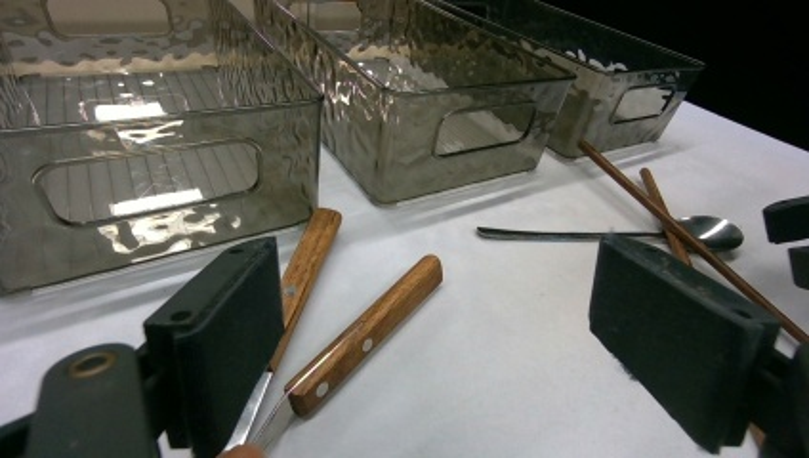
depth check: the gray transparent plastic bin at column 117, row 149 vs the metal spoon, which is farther The metal spoon.
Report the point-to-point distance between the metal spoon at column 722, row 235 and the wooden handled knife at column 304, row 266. 27 cm.
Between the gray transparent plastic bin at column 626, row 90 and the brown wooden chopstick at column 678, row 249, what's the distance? 14 cm.
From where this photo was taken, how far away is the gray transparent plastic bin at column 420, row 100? 22 cm.
